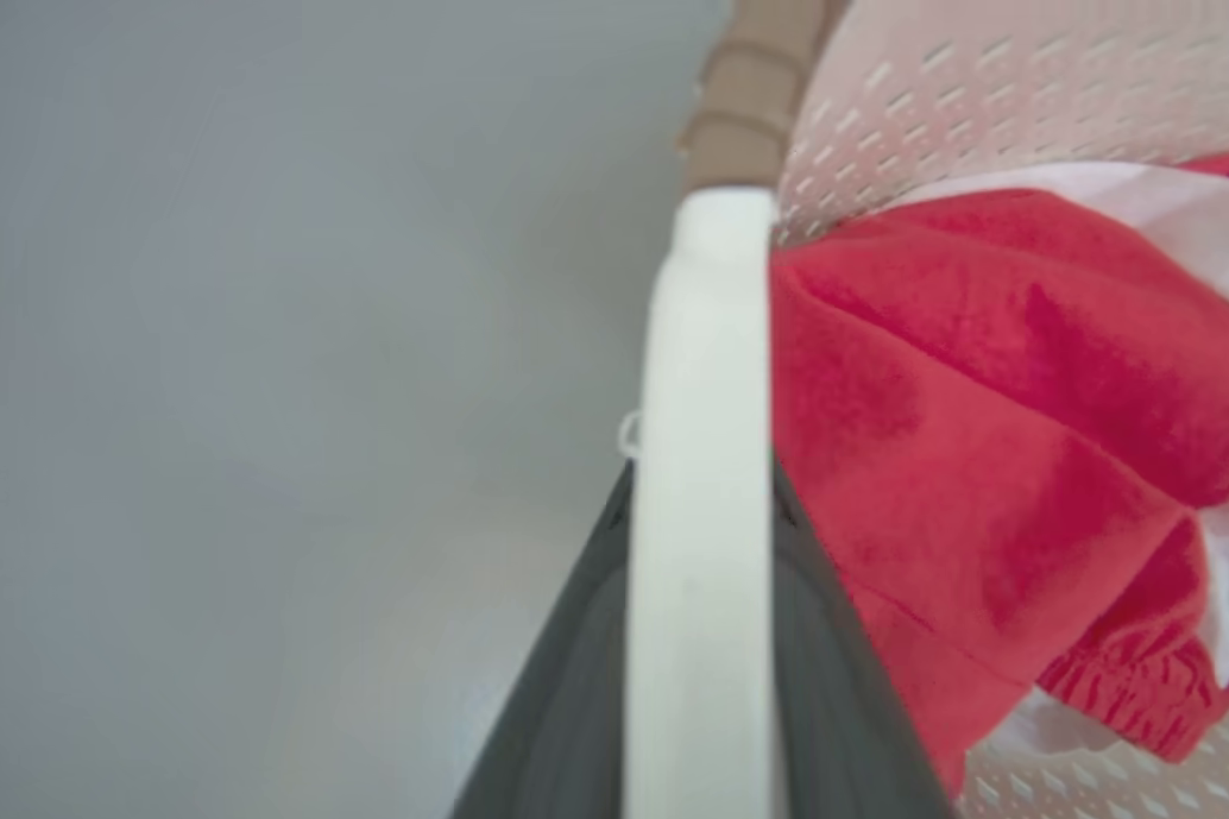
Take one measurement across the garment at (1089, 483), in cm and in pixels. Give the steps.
Physical span ≈ 14.4 cm
Opposite edges: (1047, 167), (1123, 733)
Apparent span = √((1123 - 1047)² + (733 - 167)²) = 571 px
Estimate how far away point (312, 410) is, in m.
0.174
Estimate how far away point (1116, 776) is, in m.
0.178
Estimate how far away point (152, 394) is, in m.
0.168
